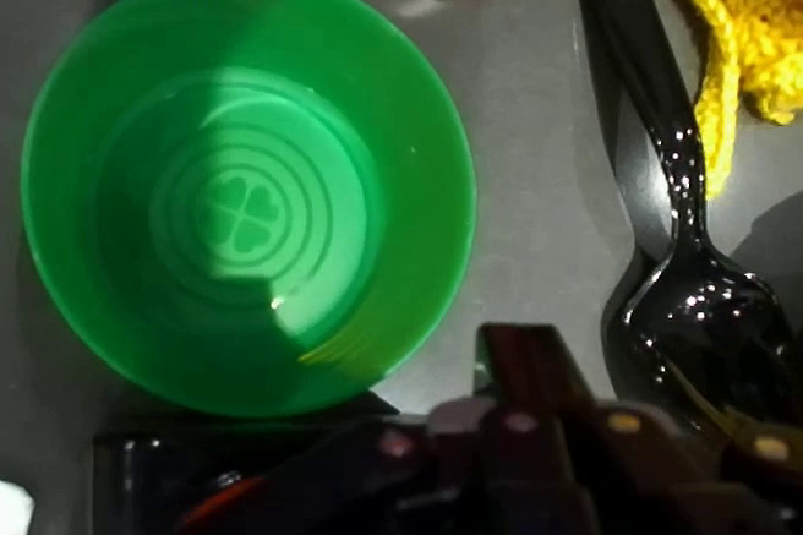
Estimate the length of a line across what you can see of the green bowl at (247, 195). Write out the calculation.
Actual span: about 12.0 cm
Edges: (21, 183), (474, 203)
Span in pixels = sqrt((474 - 21)^2 + (203 - 183)^2) = 453 px
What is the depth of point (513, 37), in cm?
31.4
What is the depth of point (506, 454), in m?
0.12
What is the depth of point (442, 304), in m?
0.25
